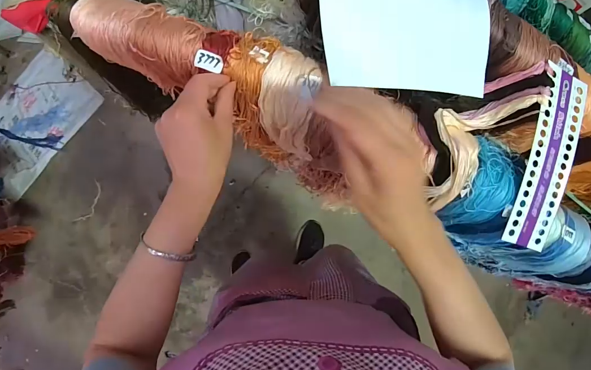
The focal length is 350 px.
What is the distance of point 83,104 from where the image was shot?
131.3cm

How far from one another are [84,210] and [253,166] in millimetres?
719

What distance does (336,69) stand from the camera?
36.0cm

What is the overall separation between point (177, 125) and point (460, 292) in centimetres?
32.6

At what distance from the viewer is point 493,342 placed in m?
0.32

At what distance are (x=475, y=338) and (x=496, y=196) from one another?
0.17 m

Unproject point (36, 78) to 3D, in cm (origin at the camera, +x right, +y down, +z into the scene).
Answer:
(-118.9, -52.4, 126.2)

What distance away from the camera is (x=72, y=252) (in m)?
1.27

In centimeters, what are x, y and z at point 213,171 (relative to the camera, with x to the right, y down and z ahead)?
(-8.2, -1.4, 34.4)

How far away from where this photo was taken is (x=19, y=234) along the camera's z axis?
92.5 cm

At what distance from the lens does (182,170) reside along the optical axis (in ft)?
1.08

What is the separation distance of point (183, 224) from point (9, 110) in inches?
61.86

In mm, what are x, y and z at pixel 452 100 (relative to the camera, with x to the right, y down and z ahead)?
(212, -109, 422)

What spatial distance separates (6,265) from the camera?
871 mm

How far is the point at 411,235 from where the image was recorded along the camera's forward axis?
30.1cm

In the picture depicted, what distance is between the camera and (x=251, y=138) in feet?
1.81
